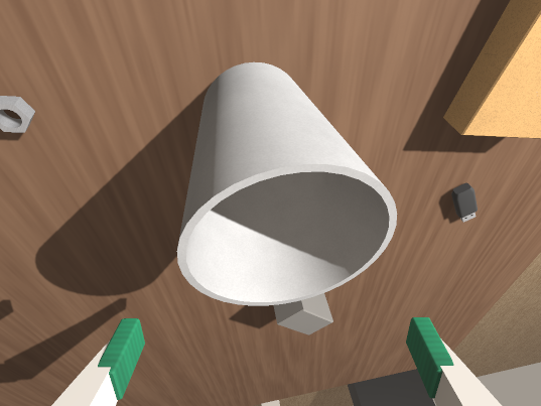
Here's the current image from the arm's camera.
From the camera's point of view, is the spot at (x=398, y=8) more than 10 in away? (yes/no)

no

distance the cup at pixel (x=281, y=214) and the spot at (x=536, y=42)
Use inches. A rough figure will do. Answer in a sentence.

As the crow flies, the cup at pixel (x=281, y=214) to the spot at (x=536, y=42) is 6 in.

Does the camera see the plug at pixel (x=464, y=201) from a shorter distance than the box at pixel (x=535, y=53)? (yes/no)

no

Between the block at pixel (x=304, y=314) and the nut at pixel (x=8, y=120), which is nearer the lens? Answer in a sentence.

Comparing the nut at pixel (x=8, y=120) and the block at pixel (x=304, y=314), the smaller distance from the camera belongs to the nut.

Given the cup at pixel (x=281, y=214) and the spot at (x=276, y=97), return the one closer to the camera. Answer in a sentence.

Of the spot at (x=276, y=97) and the cup at pixel (x=281, y=214), the one nearer the lens is the spot at (x=276, y=97).

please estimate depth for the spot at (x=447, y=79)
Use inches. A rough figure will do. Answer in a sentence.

In camera coordinates, the spot at (x=447, y=79) has a depth of 8 in.

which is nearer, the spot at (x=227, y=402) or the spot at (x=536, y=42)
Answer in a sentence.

In the comparison between the spot at (x=227, y=402) and the spot at (x=536, y=42), the closer to the camera is the spot at (x=536, y=42).

